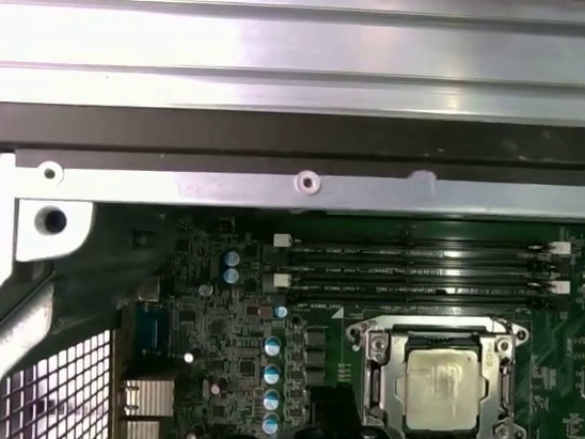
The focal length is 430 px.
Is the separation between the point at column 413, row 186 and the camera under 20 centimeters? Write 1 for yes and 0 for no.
1
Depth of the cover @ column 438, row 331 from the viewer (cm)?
22.6
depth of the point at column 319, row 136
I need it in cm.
8.3
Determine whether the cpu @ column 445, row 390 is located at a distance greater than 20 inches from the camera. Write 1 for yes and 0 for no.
0
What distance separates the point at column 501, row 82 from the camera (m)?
0.263
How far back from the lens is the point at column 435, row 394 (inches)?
8.6
